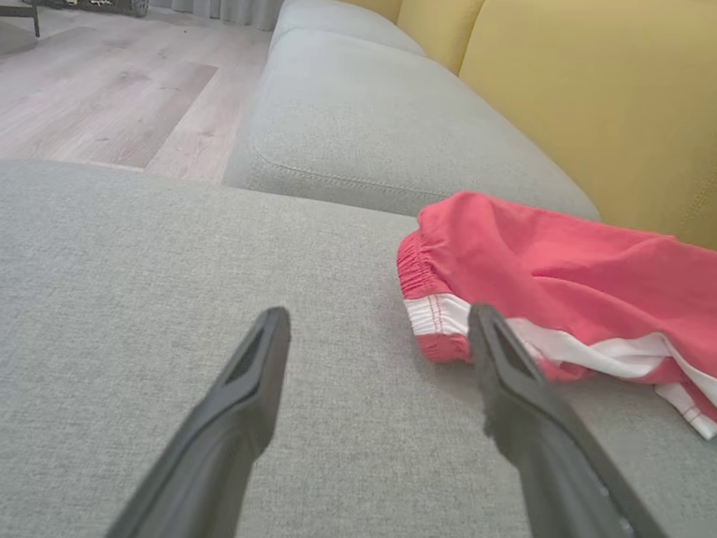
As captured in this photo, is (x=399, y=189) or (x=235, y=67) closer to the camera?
(x=399, y=189)

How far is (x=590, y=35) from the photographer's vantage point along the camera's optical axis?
0.859m

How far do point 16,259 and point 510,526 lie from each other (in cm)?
30.2

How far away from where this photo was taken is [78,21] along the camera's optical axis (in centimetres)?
236.2

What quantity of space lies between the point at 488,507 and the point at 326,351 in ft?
0.360

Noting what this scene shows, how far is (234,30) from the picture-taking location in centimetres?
306.6

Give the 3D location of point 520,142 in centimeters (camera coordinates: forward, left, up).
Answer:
(84.5, -30.2, 23.5)

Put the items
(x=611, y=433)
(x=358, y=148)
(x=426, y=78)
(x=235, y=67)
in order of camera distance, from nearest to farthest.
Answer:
(x=611, y=433) < (x=358, y=148) < (x=426, y=78) < (x=235, y=67)

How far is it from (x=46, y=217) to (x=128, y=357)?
0.519 ft

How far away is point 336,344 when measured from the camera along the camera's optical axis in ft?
0.836

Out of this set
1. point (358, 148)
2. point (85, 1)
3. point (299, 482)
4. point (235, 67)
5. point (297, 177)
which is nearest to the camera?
point (299, 482)

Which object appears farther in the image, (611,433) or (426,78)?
(426,78)

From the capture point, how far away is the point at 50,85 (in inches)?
60.43

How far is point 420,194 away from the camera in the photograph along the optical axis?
0.599 meters

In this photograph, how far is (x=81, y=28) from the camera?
225.2cm

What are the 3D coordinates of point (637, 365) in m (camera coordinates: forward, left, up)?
(0.251, -0.159, -0.055)

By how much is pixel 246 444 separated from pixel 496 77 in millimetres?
1339

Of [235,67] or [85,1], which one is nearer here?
[235,67]

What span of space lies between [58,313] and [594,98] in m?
0.883

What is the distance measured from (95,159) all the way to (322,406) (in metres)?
1.205

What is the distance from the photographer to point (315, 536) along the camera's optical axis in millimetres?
171

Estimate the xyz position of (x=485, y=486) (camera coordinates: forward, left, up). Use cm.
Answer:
(20.0, -5.7, -9.8)

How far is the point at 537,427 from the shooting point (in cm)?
7.2
